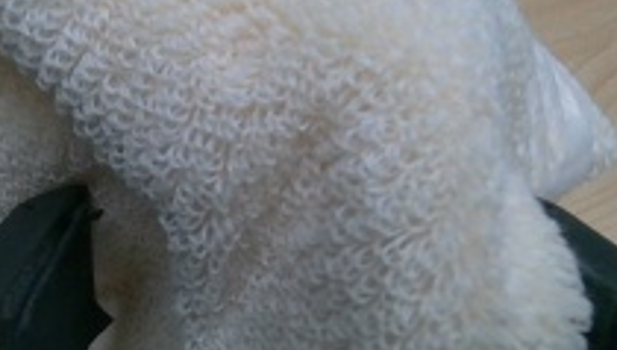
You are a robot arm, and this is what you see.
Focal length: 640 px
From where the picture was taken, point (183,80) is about 0.072 m away.
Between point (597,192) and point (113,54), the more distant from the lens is point (597,192).
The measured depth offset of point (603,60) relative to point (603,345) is 0.275 m.
